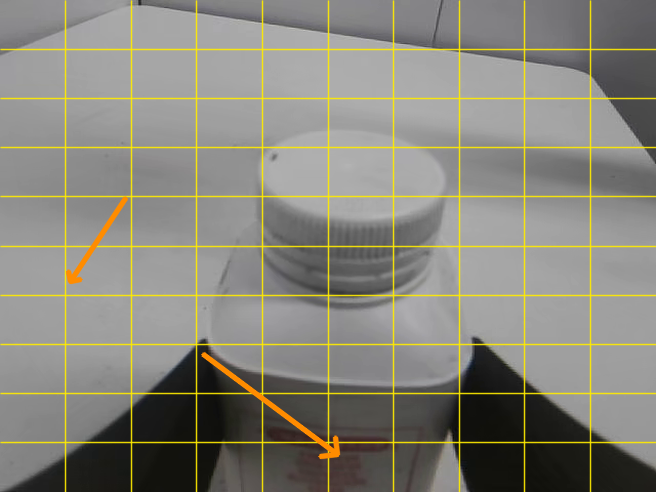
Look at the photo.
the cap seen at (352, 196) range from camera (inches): 4
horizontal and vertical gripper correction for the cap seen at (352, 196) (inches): right: 0 and up: 2
